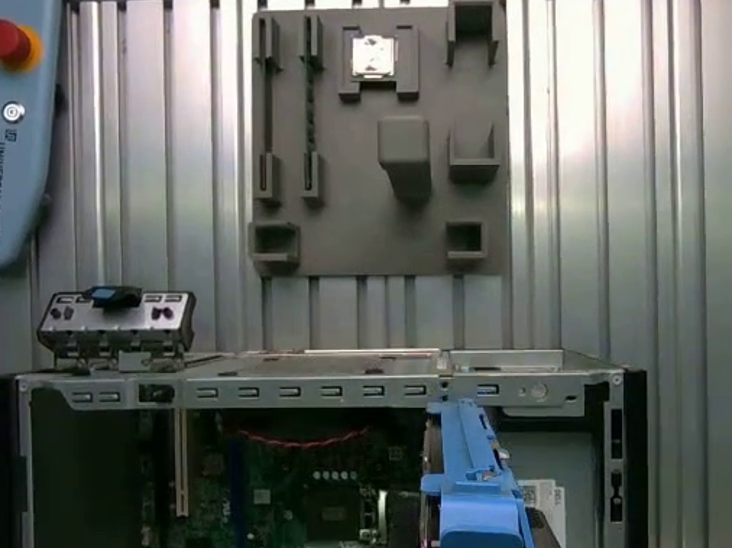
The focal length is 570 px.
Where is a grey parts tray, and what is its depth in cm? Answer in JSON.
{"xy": [381, 104], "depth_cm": 46.3}
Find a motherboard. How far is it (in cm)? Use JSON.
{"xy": [249, 492], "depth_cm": 45.7}
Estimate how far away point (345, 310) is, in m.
0.473
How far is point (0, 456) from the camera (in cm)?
30.4
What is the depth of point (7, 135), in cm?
44.3
